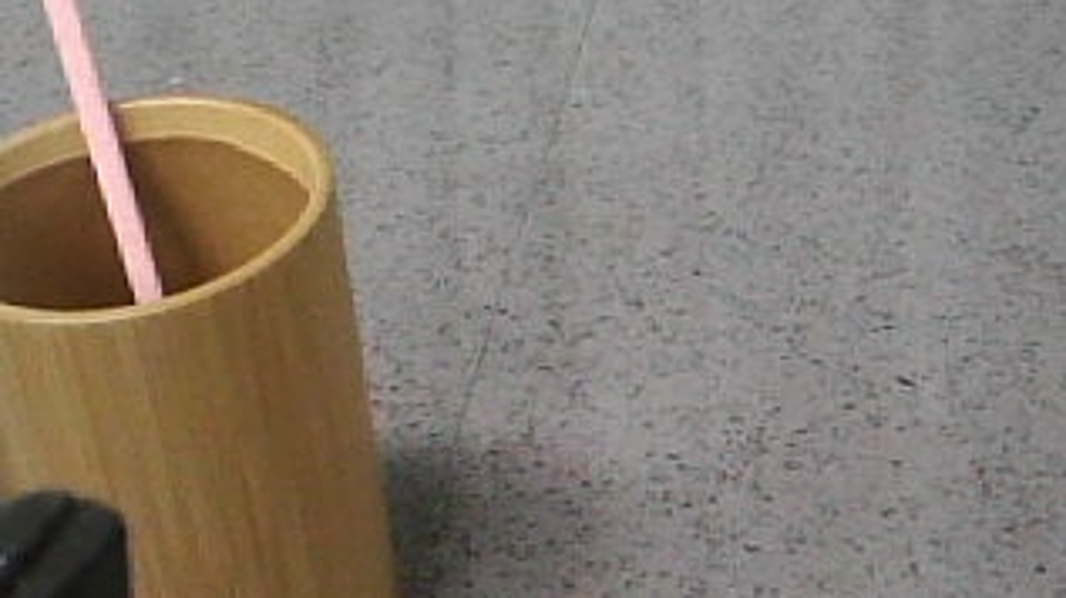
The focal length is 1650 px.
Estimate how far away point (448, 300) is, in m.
0.516
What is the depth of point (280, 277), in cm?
31.6
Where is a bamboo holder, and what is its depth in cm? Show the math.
Position in the image: (200, 411)
Edge pixels: (5, 495), (366, 377)
Apparent size = √((366 - 5)² + (495 - 377)²) = 380 px
Actual size ≈ 7.5 cm
Distance from the camera = focal length · actual size / apparent size = 1650 · 7.5 / 380 = 32.6 cm
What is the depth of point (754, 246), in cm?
53.0
